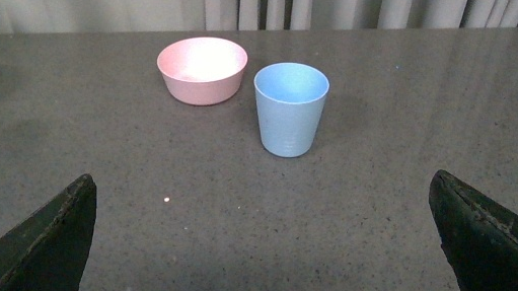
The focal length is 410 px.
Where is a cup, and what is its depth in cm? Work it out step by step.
Location: (292, 90)
Endpoints: (291, 63), (291, 156)
Span in the image = 156 - 63 = 93 px
Physical span ≈ 10.3 cm
Depth = focal length · physical span / span in the image = 410 · 10.3 / 93 = 45.4 cm
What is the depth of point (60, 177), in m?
0.41
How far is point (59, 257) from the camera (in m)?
0.08
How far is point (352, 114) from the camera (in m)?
0.50
